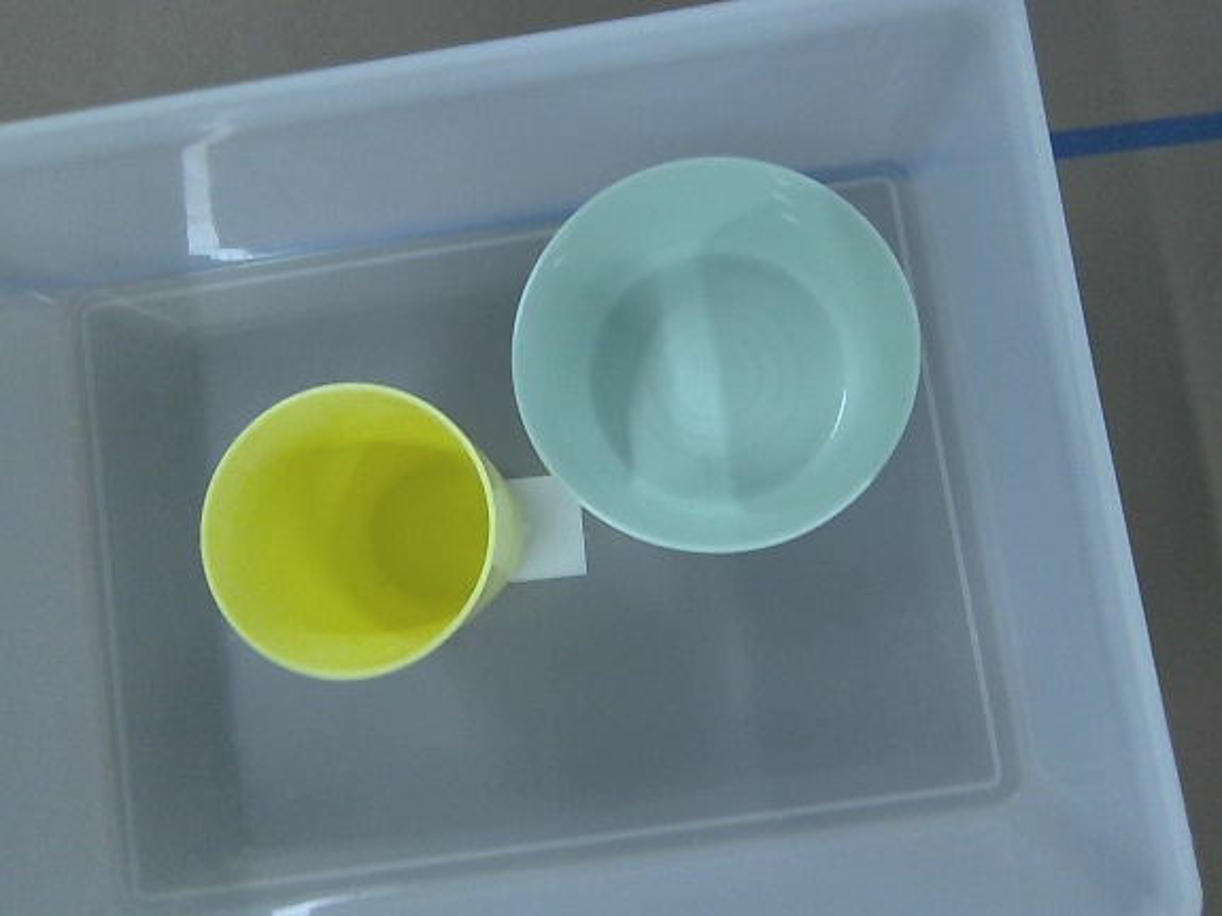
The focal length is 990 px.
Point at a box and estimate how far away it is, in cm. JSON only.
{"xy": [880, 730], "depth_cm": 31.9}
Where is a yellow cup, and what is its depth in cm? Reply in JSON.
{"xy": [362, 528], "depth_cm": 31.9}
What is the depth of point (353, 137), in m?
0.28
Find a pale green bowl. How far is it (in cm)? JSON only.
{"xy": [719, 334], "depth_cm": 33.0}
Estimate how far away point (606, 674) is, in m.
0.33
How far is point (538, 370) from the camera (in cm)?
30.1
